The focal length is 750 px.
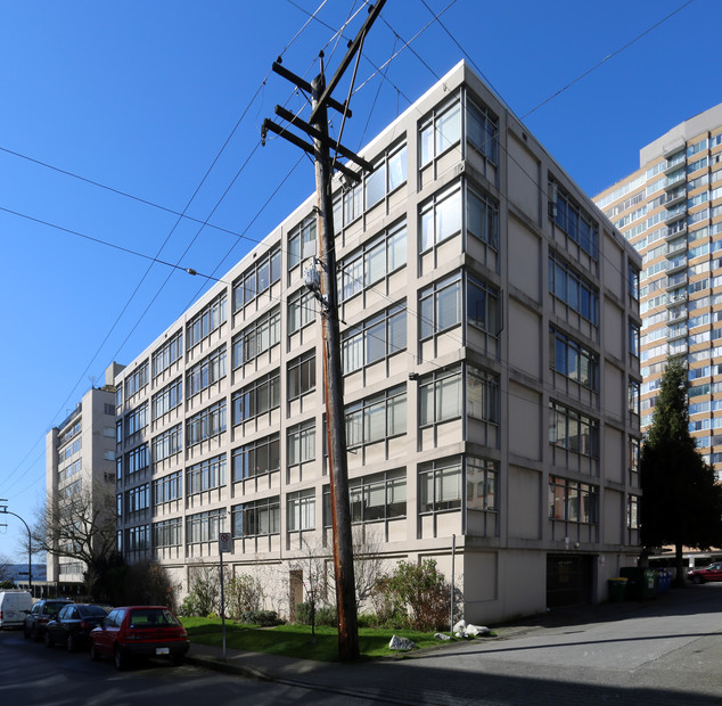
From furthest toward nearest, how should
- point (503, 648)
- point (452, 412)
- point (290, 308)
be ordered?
point (290, 308) → point (452, 412) → point (503, 648)

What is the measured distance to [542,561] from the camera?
26.5 metres

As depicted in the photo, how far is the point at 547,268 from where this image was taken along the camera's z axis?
28.2 metres

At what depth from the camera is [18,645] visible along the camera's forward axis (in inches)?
1132

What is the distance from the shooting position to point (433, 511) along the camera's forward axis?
23.1m

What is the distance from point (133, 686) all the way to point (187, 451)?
31884 mm

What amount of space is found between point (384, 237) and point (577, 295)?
9.40m

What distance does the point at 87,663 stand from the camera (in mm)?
20319

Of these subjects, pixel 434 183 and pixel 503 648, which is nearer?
pixel 503 648

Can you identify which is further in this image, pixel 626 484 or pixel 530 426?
pixel 626 484

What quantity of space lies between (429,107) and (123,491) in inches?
1795

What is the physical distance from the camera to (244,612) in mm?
32191

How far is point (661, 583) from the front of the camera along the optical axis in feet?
116

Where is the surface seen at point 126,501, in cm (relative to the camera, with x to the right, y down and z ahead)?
(-1839, 1169, 5960)

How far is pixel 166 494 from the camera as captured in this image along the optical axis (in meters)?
49.8

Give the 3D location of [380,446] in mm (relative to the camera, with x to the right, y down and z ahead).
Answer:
(695, 3249, 25972)

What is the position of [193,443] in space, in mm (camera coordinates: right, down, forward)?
(-10098, 5446, 45508)

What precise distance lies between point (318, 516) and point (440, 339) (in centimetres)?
990

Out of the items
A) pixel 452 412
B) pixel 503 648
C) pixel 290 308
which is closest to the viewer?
pixel 503 648

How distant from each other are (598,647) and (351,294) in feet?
54.1

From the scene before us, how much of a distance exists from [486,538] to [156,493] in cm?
3491

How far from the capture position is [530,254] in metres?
27.4

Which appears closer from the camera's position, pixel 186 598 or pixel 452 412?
pixel 452 412
